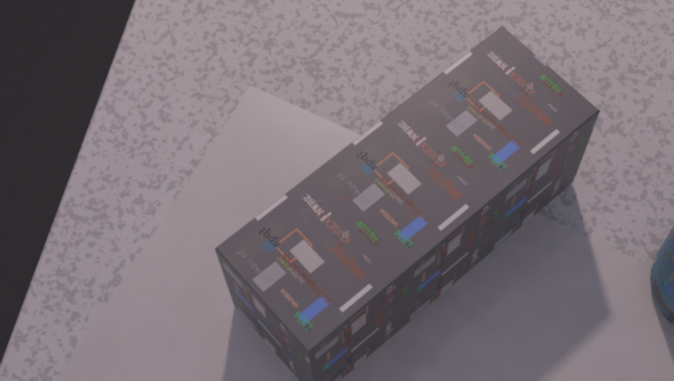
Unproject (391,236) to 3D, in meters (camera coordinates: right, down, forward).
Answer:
(0.026, 0.022, 0.508)

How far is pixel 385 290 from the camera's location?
499mm

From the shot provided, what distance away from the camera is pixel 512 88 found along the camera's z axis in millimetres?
542

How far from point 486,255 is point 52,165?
0.904 metres

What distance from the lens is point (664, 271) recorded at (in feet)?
1.795

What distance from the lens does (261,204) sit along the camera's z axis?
0.608 meters

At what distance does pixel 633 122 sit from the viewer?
625mm

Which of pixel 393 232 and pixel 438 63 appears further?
pixel 438 63

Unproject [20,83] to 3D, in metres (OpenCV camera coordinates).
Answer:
(-0.424, -0.143, 1.427)

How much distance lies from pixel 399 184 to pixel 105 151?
0.199 meters

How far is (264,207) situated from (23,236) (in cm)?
80.2

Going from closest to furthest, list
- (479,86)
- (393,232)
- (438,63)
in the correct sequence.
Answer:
(393,232) → (479,86) → (438,63)

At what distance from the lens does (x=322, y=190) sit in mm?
520

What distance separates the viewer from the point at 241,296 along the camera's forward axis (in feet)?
1.763

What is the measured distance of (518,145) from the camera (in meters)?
0.527

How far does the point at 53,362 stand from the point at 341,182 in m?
0.188

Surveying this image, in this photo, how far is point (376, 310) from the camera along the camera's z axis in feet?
1.679

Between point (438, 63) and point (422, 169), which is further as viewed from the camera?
point (438, 63)

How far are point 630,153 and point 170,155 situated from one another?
0.877 ft

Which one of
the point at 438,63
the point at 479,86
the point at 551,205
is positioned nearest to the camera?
the point at 479,86

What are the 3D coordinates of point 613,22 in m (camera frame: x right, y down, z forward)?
(0.170, -0.103, 0.657)

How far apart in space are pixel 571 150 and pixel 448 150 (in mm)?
70

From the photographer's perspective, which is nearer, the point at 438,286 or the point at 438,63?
the point at 438,286
